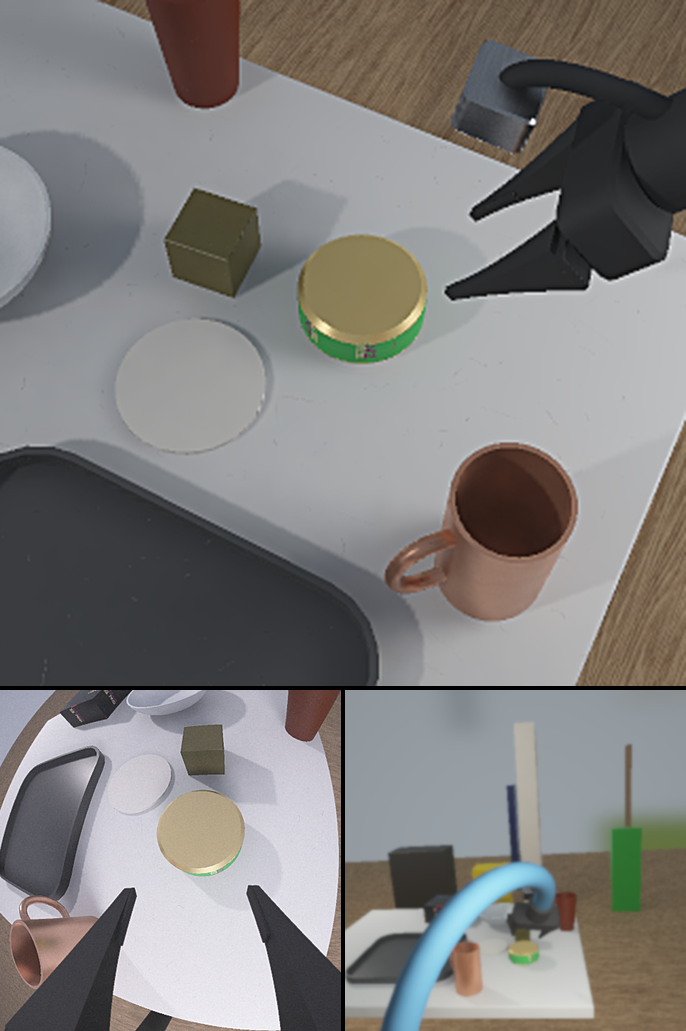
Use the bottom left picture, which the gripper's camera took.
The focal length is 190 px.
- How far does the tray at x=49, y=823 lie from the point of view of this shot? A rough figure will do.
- 29 centimetres
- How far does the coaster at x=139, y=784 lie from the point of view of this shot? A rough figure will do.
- 24 centimetres
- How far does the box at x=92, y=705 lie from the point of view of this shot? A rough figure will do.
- 27 centimetres
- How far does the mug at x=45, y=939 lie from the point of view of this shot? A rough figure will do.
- 13 centimetres
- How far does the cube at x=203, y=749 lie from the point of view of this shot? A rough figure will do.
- 17 centimetres
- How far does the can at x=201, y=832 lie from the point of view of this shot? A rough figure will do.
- 16 centimetres
